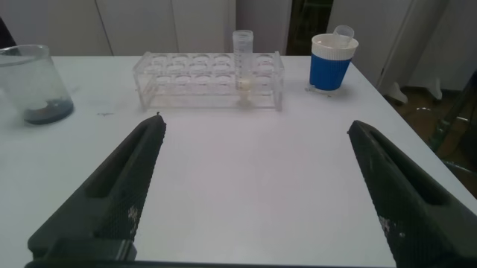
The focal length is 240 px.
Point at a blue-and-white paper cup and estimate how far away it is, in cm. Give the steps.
Pixel: (332, 58)
Edge pixels: (325, 91), (336, 35)
Span in the image = sqrt((336 - 325)^2 + (91 - 35)^2) = 57 px
Real span ≈ 10.2 cm
Depth = focal length * real span / span in the image = 240 * 10.2 / 57 = 42.9 cm
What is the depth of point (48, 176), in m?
0.302
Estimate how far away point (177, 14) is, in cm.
123.2
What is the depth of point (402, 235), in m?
0.082
